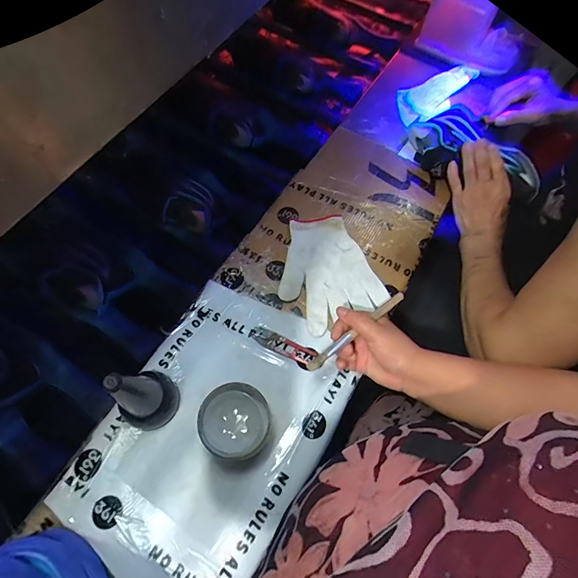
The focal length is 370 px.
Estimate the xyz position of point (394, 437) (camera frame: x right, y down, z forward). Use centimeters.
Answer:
(10.5, 14.8, 36.9)

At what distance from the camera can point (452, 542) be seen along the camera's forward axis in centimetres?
19.6

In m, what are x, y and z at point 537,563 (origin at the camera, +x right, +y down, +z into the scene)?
(0.114, 0.126, 0.170)

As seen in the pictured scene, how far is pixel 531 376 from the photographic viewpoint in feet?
1.245

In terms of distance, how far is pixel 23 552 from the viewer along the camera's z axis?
33.8 centimetres

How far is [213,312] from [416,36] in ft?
2.451

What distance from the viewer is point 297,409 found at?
18.65 inches

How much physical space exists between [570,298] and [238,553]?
442 mm

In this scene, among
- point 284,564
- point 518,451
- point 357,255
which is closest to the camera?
point 518,451

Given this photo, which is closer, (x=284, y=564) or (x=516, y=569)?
(x=516, y=569)

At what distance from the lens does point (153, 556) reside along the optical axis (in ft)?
1.310

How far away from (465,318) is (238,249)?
0.350 meters

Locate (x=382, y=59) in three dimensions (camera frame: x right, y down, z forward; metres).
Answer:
(0.230, -0.565, 0.911)

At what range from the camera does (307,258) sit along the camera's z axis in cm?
56.4

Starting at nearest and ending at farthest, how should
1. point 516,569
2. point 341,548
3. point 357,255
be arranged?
point 516,569, point 341,548, point 357,255

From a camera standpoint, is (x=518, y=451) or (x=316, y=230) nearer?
(x=518, y=451)

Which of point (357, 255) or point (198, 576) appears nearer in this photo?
point (198, 576)

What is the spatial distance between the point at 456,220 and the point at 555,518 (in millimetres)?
519

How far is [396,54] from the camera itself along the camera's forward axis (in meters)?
0.813

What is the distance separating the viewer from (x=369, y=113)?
28.63 inches

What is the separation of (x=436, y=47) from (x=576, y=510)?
2.883ft

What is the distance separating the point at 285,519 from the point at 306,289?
288mm

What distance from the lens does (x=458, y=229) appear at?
0.621m
